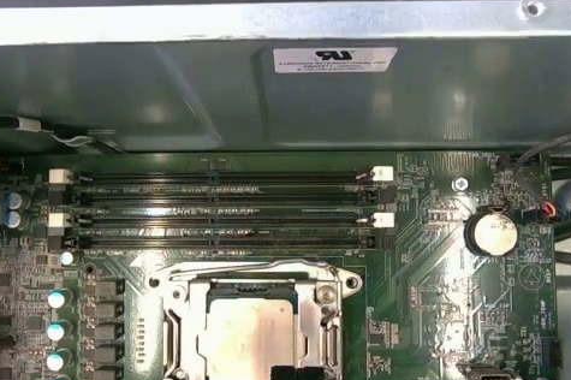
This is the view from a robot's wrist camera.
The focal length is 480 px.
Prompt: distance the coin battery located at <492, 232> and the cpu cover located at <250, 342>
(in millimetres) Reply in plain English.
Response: As the crow flies, the coin battery located at <492, 232> to the cpu cover located at <250, 342> is 122 millimetres.

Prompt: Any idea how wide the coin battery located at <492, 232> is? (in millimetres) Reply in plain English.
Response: A gripper closing on the coin battery located at <492, 232> needs an opening of about 24 millimetres.

